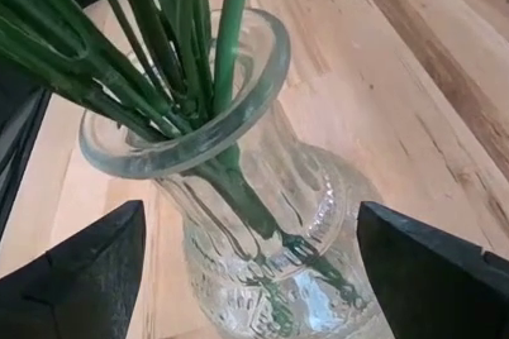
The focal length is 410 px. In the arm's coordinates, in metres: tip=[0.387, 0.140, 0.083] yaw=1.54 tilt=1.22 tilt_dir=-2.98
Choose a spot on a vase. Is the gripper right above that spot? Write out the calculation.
Vase: at (305, 333)
Spot straight below the gripper: (340, 322)
Offset right in the picture ≈ -0.013 m
Offset up in the picture ≈ -0.002 m
Picture right, in the arm's axes = (cos(yaw), sin(yaw)) = (cos(1.54), sin(1.54)) = (0.031, 1.000)
Picture up, in the arm's axes = (-sin(yaw), cos(yaw)) = (-1.000, 0.031)
Move = offset right · picture right + offset up · picture up = -0.013 · (0.031, 1.000) + (-0.002) · (-1.000, 0.031) = (0.002, -0.013) m
Target = tip + move = (0.387, 0.140) + (0.002, -0.013) = (0.389, 0.127) m
Distance to move = √(0.002² + (-0.013)²) = 0.013 m
Lined up (within 0.02 m)? 0.013 < 0.02, so yes
